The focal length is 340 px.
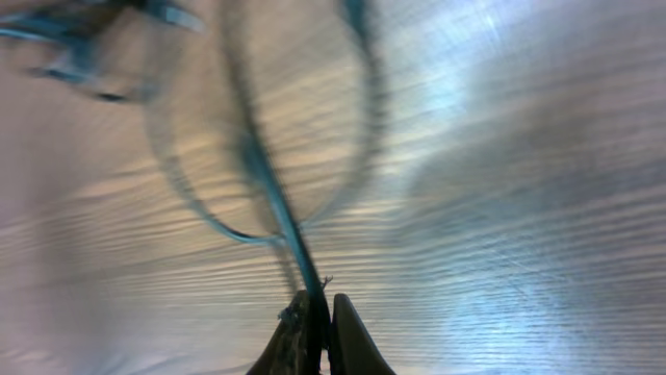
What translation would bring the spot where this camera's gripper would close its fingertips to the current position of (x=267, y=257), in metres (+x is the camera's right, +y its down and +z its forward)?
(-0.035, 0.006, 0.097)

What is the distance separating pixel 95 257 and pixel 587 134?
13.13 inches

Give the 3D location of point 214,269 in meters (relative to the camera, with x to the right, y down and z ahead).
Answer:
(-0.074, 0.053, 0.215)

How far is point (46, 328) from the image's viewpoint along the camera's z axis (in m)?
0.37

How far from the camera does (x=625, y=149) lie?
0.11 m

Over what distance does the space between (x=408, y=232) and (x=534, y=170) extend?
0.182 ft

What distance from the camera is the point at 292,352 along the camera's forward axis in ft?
0.20

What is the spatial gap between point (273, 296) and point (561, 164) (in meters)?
0.16

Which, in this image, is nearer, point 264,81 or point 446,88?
point 446,88

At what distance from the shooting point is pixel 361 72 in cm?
13.7

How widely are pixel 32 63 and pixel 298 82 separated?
210mm

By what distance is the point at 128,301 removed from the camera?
0.28m

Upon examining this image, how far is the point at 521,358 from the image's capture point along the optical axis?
146 millimetres

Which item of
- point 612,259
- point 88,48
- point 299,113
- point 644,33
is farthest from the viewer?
point 88,48

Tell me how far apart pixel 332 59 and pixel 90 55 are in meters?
0.16

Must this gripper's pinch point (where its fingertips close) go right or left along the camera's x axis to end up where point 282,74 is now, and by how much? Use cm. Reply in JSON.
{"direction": "left", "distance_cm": 2.1}

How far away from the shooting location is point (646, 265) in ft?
0.38

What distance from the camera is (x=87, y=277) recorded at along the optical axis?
0.957 ft

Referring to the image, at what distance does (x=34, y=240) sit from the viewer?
1.027 ft

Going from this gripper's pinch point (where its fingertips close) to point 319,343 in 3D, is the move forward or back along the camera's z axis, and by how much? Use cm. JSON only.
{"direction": "back", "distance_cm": 2.7}

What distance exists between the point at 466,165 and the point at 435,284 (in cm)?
5.7

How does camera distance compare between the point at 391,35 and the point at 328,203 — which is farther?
the point at 328,203

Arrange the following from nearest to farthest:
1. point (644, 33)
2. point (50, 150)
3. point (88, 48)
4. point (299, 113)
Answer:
point (644, 33) < point (299, 113) < point (88, 48) < point (50, 150)

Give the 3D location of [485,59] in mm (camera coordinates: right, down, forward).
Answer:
(54, -44, 118)

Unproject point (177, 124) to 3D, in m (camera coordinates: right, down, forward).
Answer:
(-0.086, -0.035, 0.190)

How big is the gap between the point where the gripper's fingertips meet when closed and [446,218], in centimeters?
7.1

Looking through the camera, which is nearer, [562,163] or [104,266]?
[562,163]
